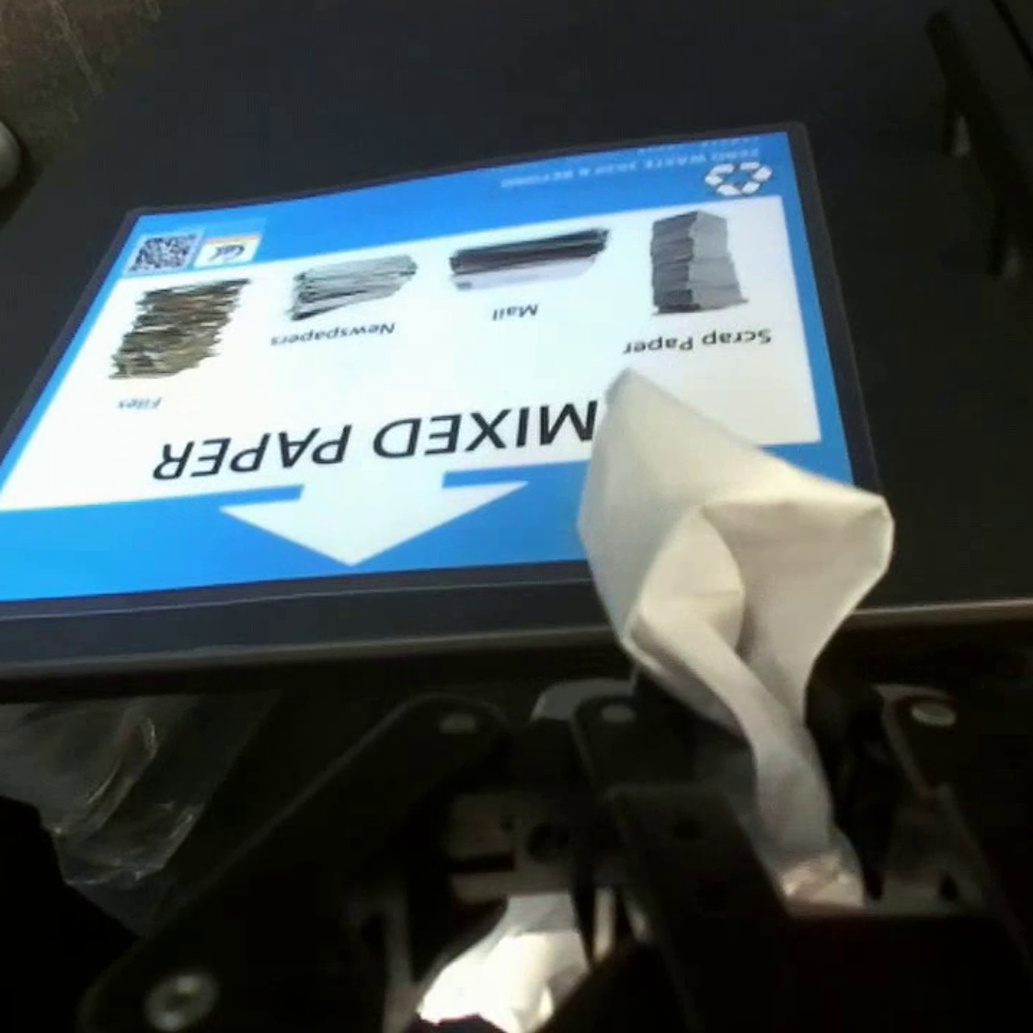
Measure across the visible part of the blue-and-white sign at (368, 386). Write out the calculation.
Real size: about 27.8 cm
Opposite edges: (15, 436), (826, 323)
Size in pixels = sqrt((826 - 15)^2 + (436 - 323)^2) = 819 px
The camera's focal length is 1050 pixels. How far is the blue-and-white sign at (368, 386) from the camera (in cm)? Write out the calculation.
Distance = focal length * real size / size in pixels = 1050 * 27.8 / 819 = 35.6 cm
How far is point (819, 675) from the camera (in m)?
0.16
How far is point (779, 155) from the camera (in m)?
0.40
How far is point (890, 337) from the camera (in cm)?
32.0
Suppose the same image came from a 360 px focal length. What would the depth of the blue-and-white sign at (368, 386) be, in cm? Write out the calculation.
Distance = focal length * real size / size in pixels = 360 * 27.8 / 819 = 12.2 cm
